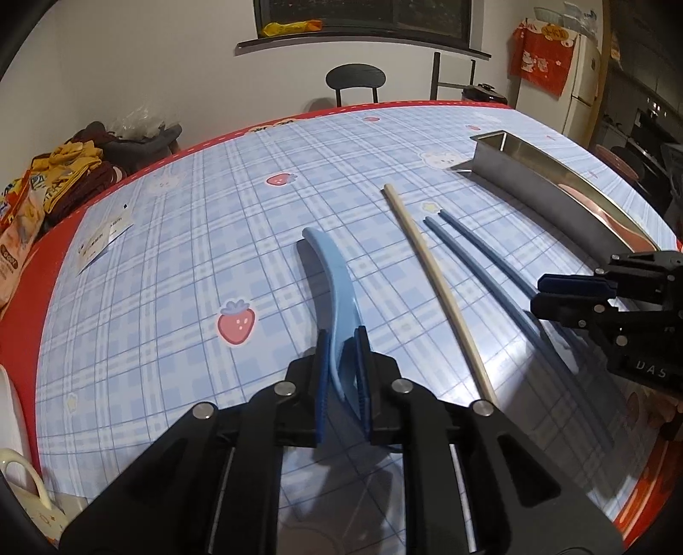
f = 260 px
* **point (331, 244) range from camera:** 15.8 centimetres
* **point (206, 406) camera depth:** 6.4 centimetres
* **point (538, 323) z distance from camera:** 13.3 centimetres
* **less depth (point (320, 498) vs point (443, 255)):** point (320, 498)
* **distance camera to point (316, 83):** 94.9 centimetres
